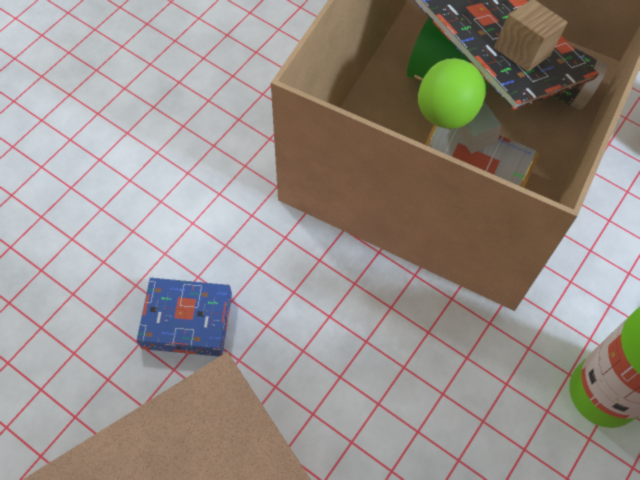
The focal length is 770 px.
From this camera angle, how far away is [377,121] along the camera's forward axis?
3.157 feet

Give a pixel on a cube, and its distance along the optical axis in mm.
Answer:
(530, 34), 778 mm

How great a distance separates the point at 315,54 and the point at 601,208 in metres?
0.394

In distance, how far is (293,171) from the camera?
835 mm

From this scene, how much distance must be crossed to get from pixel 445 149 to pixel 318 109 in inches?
8.65

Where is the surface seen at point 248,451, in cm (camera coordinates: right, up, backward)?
(-6.7, -19.9, -72.3)

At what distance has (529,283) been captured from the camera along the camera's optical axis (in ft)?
2.585

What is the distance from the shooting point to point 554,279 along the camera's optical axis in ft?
2.860

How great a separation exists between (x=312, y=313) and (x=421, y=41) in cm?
35.2

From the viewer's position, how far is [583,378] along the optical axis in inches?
30.43

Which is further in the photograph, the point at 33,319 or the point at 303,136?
the point at 33,319

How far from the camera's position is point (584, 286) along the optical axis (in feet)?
2.850

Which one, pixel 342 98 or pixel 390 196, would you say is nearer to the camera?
pixel 390 196

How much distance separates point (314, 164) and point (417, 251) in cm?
15.3

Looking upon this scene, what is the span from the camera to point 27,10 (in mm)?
1038

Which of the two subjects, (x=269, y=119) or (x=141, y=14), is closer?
(x=269, y=119)

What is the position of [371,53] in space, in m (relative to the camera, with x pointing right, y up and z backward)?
(0.067, 0.242, -0.996)

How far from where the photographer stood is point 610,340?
28.04 inches
